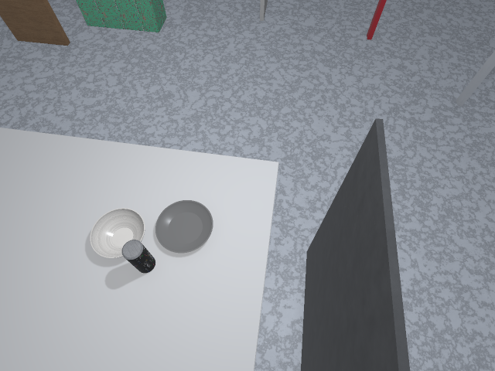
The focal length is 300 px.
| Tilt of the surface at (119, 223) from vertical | 58 deg |
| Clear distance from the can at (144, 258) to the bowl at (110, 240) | 0.015 meters |
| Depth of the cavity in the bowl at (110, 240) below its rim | 0.041 meters |
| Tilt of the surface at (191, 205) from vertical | 59 deg |
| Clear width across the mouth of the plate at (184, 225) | 0.166 meters |
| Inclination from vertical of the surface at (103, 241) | 54 deg |
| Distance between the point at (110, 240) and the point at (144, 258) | 0.189 meters |
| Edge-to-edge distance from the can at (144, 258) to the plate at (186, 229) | 0.038 meters |
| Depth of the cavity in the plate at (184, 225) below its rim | 0.018 meters |
